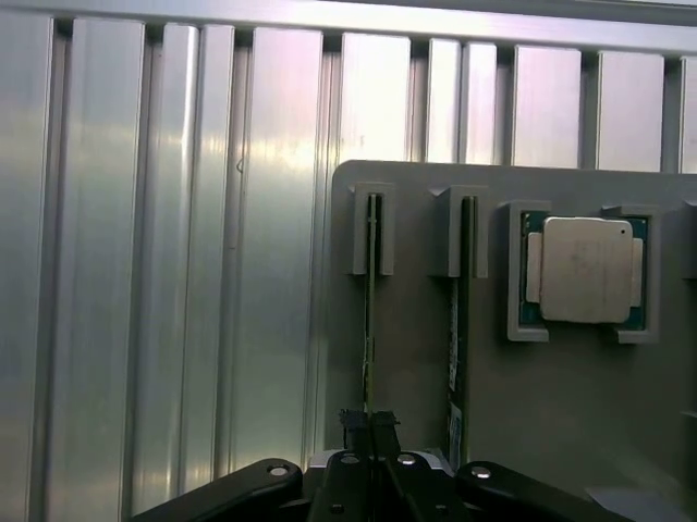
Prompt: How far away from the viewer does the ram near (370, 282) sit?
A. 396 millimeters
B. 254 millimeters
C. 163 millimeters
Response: C

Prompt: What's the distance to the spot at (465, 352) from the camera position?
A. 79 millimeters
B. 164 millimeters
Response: B

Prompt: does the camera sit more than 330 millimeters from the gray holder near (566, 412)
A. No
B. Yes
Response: A

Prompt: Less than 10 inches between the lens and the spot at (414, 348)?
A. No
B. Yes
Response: B

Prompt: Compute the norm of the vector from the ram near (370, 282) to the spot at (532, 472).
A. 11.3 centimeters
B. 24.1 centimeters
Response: A

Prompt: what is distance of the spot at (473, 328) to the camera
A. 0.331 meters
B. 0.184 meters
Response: B

